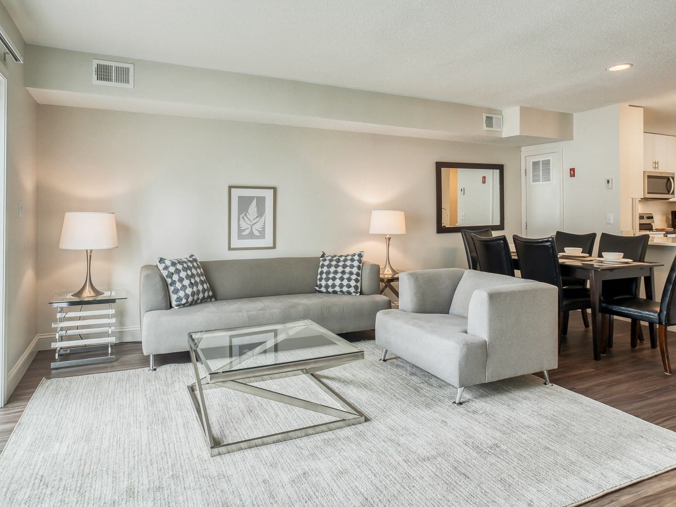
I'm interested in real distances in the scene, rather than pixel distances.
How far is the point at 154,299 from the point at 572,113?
17.2 feet

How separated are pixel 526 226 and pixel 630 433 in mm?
4175

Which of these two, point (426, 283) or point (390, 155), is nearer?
point (426, 283)

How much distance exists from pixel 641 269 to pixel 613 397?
146cm

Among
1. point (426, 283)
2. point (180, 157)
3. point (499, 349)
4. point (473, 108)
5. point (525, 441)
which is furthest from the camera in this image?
point (473, 108)

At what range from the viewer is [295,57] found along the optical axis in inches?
143

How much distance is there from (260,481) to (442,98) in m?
4.27

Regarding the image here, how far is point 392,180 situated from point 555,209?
2255 millimetres

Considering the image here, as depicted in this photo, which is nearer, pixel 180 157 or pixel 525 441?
pixel 525 441

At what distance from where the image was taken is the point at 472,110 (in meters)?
5.20

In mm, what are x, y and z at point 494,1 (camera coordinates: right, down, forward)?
(939, -1521, 2736)

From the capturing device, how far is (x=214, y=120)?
4.35 meters

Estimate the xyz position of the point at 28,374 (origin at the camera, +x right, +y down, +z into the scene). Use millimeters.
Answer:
(-2263, 884, 3176)

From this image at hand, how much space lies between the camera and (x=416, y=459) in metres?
2.12

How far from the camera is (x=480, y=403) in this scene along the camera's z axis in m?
2.79

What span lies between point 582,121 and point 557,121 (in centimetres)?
30

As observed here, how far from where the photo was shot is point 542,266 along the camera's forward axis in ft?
12.5

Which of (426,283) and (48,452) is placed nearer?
(48,452)

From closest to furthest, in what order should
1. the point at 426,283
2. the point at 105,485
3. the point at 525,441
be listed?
the point at 105,485 < the point at 525,441 < the point at 426,283

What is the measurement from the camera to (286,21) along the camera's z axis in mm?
2990

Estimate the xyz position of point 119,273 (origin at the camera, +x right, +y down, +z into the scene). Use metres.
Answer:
(-2.02, 0.19, 4.05)

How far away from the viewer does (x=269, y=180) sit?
15.2 feet

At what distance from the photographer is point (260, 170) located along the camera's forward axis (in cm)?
458
